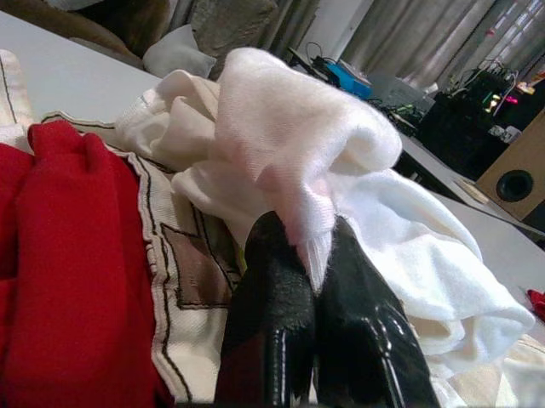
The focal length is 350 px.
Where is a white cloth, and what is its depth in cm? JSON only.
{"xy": [261, 161], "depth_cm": 7.7}
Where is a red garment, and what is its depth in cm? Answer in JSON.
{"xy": [80, 348], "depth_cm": 8.9}
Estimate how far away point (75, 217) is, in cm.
11.4
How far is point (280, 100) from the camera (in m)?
0.084
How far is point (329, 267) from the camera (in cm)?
6.4
